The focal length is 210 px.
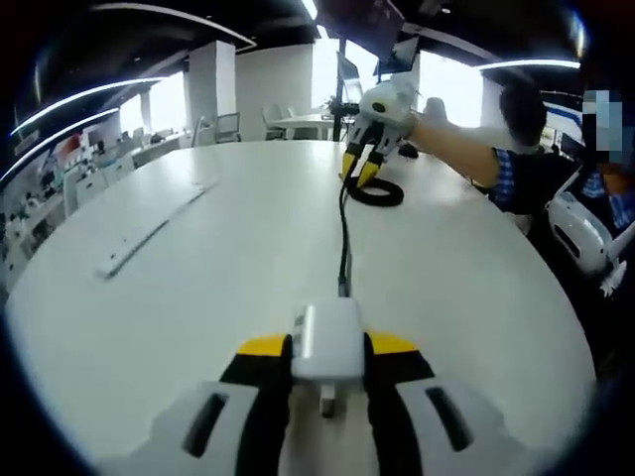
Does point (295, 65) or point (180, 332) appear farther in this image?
point (295, 65)

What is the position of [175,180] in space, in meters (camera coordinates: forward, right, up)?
(0.388, -0.344, 0.132)

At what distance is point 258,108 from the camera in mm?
3859

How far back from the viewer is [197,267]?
0.172 m

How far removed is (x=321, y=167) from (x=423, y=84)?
4.755 meters

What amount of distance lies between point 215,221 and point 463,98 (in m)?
5.127

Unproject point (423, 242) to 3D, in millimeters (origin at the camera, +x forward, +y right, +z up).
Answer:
(211, 110, -6)

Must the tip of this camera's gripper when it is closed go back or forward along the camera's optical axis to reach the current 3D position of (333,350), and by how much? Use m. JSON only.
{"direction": "back", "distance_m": 0.042}

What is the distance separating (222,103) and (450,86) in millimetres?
4781

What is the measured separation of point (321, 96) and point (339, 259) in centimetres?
454.7

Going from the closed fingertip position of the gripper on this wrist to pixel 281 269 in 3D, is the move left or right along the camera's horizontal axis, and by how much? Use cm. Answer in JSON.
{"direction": "left", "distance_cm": 3.3}

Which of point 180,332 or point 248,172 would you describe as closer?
point 180,332

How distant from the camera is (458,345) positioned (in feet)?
0.362

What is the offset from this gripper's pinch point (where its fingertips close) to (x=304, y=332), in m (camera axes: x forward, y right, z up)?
(-0.032, -0.006, 0.005)

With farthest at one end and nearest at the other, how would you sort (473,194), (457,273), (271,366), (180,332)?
1. (473,194)
2. (457,273)
3. (180,332)
4. (271,366)

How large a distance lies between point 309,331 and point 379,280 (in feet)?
0.305

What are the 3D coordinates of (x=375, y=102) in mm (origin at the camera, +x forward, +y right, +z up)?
(271, 83, 211)

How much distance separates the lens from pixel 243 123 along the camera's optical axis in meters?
4.058

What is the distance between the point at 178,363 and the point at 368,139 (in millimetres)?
401

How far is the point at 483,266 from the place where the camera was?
177 millimetres

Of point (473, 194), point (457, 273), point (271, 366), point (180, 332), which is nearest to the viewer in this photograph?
point (271, 366)

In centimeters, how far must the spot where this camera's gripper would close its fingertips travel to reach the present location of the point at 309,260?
7.0

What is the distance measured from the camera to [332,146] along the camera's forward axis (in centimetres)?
63.3

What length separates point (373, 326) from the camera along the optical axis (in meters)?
0.130

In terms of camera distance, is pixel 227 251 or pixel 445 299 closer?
pixel 445 299

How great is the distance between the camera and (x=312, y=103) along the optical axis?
12.318ft

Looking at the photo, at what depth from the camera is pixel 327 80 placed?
344.7cm
